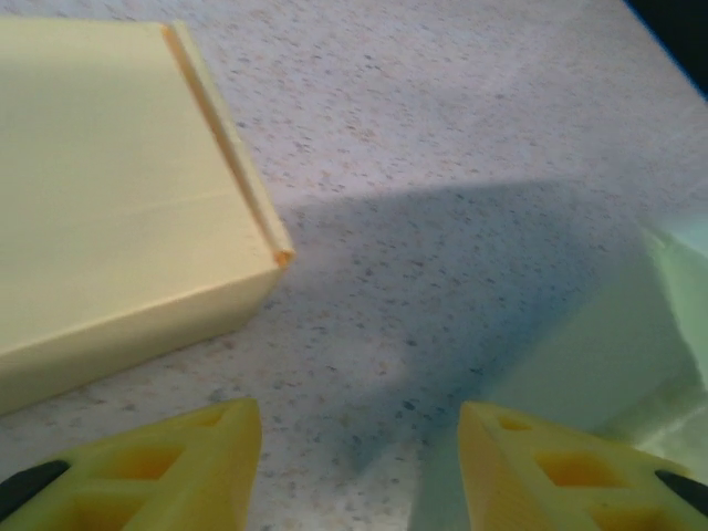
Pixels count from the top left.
> gripper-frame offset to the pale yellow box near column 146, row 242? Spell it out.
left by six centimetres, up by three centimetres, forward by three centimetres
